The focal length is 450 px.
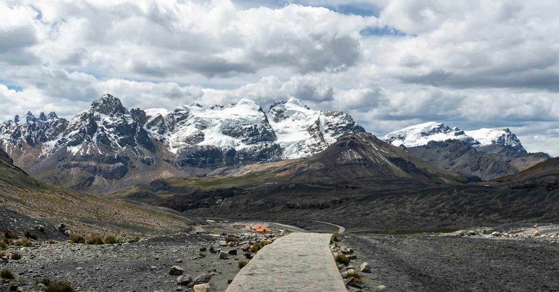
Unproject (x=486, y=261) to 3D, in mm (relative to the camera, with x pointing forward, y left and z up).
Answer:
(29641, -13554, -7610)

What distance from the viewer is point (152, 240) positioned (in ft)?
148

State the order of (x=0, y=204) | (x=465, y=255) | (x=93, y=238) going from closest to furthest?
(x=465, y=255)
(x=93, y=238)
(x=0, y=204)

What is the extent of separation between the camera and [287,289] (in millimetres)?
20406

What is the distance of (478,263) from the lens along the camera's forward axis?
1152 inches

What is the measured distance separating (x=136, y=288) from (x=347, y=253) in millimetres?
18359

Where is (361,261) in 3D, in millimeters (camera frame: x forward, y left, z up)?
(31969, -5785, -8174)

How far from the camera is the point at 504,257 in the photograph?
99.9 feet

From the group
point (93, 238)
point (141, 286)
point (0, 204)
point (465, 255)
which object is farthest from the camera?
point (0, 204)

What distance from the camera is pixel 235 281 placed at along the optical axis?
21.7 meters

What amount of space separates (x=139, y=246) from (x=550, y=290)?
30.5 m

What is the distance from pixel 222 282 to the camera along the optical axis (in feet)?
77.6

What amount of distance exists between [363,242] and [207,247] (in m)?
16.3

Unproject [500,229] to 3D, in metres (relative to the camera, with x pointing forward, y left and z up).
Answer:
(77.00, -37.59, -14.21)

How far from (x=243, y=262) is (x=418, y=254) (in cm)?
1485

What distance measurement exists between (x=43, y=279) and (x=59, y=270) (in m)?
3.58

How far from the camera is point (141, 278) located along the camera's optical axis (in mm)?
24344

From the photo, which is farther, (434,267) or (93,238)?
(93,238)

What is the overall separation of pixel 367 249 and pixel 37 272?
26.3 meters

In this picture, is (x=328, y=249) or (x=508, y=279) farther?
(x=328, y=249)

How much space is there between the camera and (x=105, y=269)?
26453 millimetres

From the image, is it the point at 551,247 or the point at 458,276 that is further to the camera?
the point at 551,247

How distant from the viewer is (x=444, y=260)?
31.1 m
